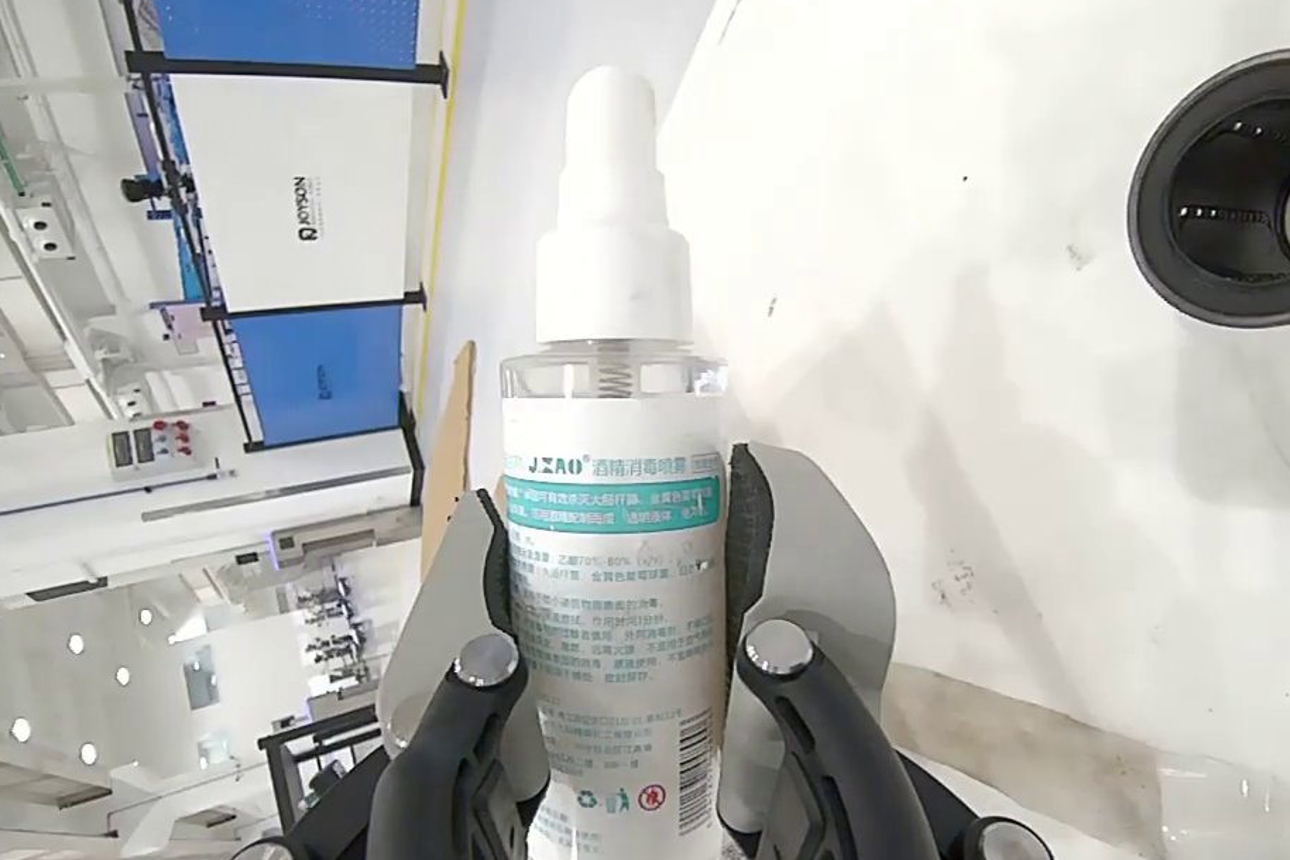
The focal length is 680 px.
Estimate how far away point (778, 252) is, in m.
0.35
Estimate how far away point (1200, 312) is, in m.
0.13
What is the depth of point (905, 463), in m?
0.30
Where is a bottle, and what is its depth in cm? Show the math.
Position in the image: (611, 417)
Edge pixels: (505, 489), (725, 488)
Size in the image = sqrt((725 - 505)^2 + (489 - 488)^2) = 220 px
Real size: about 3.6 cm
Depth = focal length * real size / size in the image = 680 * 3.6 / 220 = 11.1 cm
